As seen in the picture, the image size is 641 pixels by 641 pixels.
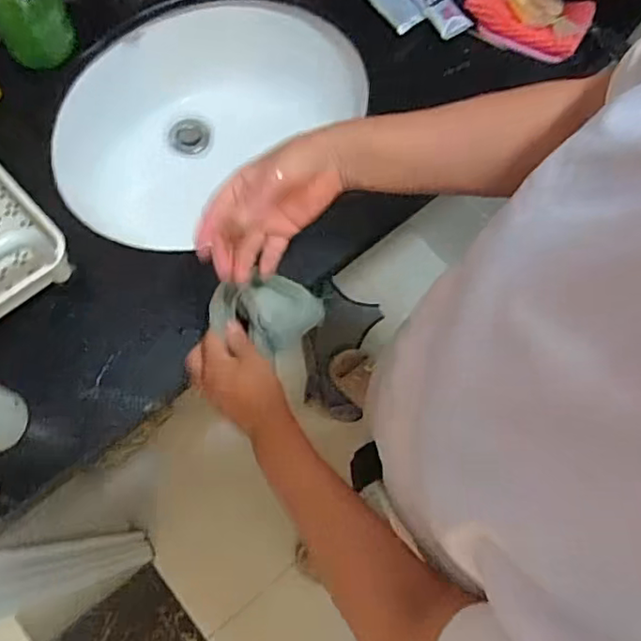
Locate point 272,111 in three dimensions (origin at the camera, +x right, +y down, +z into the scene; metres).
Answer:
(-0.080, -0.337, 0.950)

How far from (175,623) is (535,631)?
4.135ft

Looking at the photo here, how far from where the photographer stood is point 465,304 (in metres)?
0.358

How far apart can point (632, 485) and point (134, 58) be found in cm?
83.9

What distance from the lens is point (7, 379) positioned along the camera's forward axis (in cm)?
59.9

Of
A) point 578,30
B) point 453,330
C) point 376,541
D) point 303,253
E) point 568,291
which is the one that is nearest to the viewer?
point 568,291

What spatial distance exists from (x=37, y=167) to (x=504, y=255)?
0.744 metres

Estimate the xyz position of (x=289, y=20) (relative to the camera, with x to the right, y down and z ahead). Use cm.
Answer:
(-4.7, -42.7, 84.4)

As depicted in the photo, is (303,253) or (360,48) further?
(360,48)

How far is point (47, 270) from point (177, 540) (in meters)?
0.963

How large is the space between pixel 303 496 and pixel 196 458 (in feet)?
3.334

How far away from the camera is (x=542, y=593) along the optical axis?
220 mm

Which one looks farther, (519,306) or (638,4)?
(638,4)

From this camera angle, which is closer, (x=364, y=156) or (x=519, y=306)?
(x=519, y=306)

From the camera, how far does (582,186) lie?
0.993 ft

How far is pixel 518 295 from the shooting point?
31.8 centimetres

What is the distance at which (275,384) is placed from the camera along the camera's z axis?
21.64 inches

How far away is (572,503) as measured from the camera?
224 mm

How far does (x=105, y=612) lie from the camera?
124.5cm

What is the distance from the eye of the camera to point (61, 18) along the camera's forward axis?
72.0 cm

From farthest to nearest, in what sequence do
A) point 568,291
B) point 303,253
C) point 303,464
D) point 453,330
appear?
point 303,253 > point 303,464 > point 453,330 > point 568,291

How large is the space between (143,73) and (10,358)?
47.6 centimetres

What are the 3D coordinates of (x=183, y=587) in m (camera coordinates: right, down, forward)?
(-0.311, 0.600, 1.305)
